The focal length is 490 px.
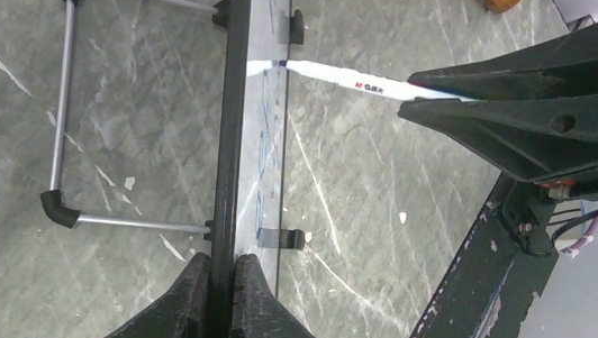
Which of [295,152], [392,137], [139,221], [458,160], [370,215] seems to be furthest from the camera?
[458,160]

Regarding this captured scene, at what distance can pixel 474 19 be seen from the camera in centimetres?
55.4

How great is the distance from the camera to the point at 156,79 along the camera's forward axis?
31.5cm

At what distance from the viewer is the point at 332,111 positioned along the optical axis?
1.331ft

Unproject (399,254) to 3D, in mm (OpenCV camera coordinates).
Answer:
(85, 74, 423)

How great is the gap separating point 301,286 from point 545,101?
0.673 ft

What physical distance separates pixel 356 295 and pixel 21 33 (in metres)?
0.297

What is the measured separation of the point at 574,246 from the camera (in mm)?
585

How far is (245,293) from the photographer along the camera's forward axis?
0.349 feet

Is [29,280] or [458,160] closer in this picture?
[29,280]

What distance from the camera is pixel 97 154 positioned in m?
0.282

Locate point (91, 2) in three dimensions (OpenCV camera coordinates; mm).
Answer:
(-130, -104, 298)

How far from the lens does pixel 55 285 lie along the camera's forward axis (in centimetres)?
25.5

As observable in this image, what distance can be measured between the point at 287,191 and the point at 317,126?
0.063 m

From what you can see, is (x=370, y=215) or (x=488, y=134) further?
(x=370, y=215)

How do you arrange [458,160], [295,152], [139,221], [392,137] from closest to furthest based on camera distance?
[139,221]
[295,152]
[392,137]
[458,160]

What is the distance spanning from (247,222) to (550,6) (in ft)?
2.136

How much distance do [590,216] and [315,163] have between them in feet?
1.226

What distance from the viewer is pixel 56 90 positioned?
0.902 feet

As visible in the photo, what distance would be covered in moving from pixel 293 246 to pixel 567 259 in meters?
0.392

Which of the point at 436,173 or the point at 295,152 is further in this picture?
the point at 436,173

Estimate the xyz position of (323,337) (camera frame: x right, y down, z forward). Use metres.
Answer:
(0.018, 0.127, 0.359)

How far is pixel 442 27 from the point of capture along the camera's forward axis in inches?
20.27
